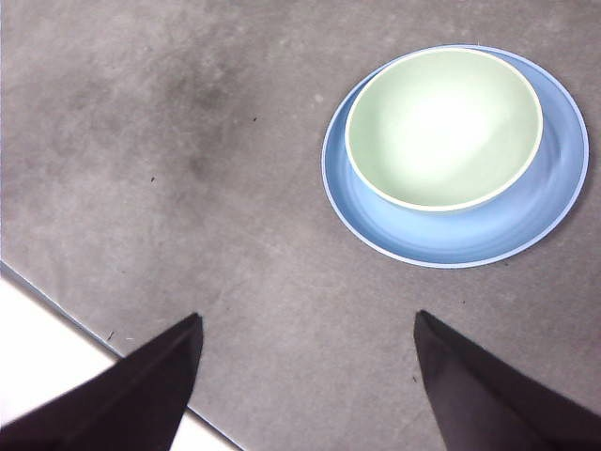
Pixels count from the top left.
forward reach from the jaw tips to the plate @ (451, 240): 201 mm
tool tip to the bowl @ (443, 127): 303 mm
side shift to align with the plate: Right: 112 mm
